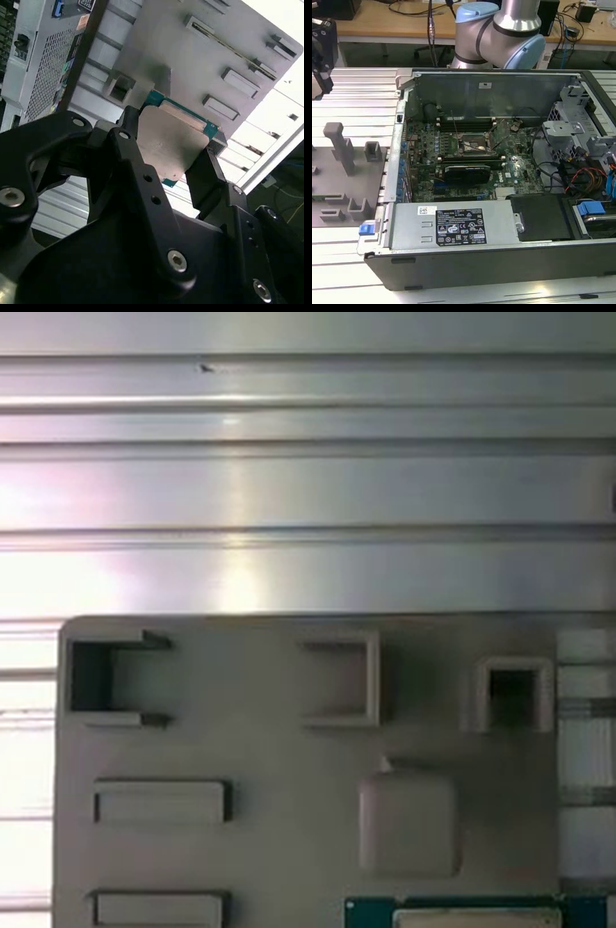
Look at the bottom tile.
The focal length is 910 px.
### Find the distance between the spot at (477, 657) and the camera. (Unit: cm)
39.1

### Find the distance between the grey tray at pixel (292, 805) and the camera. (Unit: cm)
39.0

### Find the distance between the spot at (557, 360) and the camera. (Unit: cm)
40.8

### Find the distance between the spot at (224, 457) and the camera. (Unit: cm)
41.7

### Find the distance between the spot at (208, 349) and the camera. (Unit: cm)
42.3

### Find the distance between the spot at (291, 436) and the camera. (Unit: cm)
41.6

